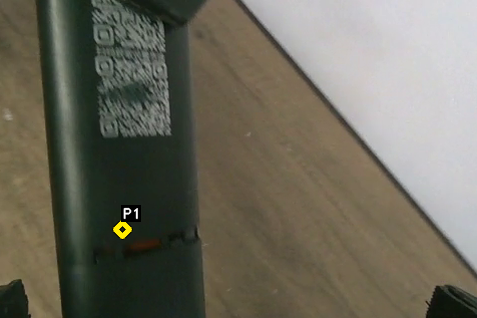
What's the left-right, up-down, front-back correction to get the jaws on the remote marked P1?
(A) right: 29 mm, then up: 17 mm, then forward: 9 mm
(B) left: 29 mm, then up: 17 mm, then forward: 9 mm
B

